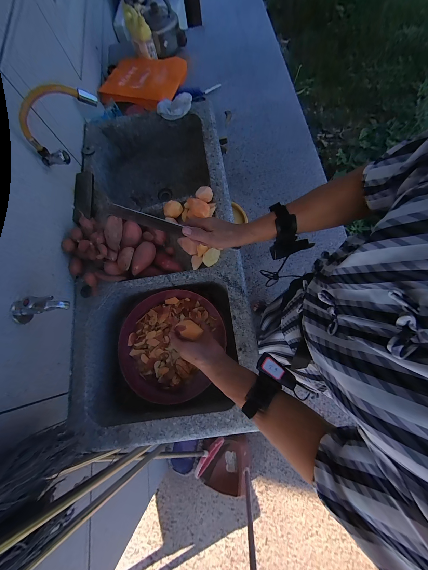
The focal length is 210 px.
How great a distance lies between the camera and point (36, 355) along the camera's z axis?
49.5 centimetres

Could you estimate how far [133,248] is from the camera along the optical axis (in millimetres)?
658

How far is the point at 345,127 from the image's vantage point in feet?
6.245

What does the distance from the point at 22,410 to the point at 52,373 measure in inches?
3.93

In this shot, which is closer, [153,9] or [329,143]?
[153,9]

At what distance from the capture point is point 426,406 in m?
0.147

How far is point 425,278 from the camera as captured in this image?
0.163m

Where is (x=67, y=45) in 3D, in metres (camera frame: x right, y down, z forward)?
(-0.588, -0.966, 0.829)

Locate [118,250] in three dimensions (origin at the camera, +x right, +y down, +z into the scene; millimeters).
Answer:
(-294, -105, 630)

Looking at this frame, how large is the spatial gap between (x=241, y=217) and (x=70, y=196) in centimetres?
73.6

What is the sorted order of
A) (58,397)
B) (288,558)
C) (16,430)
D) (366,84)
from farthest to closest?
(366,84) > (288,558) > (58,397) > (16,430)

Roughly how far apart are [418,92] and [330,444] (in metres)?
2.730

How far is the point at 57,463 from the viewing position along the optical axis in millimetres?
402

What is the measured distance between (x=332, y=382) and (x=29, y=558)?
0.561m

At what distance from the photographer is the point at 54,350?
545 mm

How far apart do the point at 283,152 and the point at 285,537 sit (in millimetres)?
2415

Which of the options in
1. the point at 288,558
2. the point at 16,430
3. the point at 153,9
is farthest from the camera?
the point at 153,9

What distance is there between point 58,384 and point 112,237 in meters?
0.432

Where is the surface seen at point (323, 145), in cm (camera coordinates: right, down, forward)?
(101.1, -129.2, 189.9)

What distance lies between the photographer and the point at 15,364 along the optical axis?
0.444 metres

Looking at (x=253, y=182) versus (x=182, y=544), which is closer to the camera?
(x=182, y=544)

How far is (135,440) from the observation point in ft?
1.743
